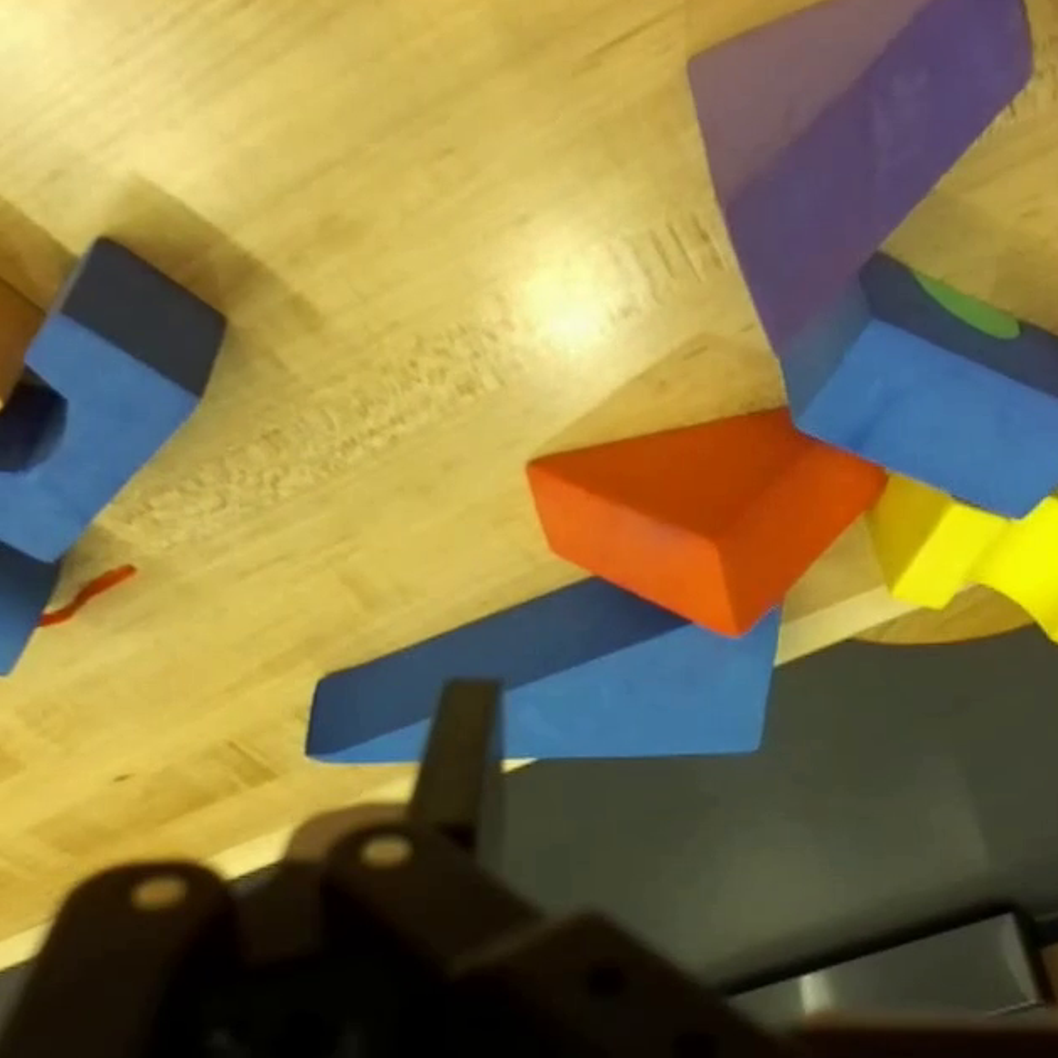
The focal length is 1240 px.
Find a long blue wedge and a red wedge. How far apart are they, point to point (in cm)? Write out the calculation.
Long blue wedge: pixel (619, 676), depth ~ 37.8 cm
Red wedge: pixel (684, 506), depth ~ 33.6 cm
Gap across the image ~ 5.2 cm
Depth gap = 37.8 - 33.6 = 4.2 cm
Total distance = sqrt(gap across the image**2 + depth gap**2) = sqrt(5.2**2 + 4.2**2) = 6.7 cm
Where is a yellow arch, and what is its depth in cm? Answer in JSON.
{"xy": [1023, 560], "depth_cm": 37.0}
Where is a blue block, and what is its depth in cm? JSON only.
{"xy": [952, 400], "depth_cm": 31.0}
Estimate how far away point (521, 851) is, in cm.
220.5
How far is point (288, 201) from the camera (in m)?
0.306
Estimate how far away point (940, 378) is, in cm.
30.5
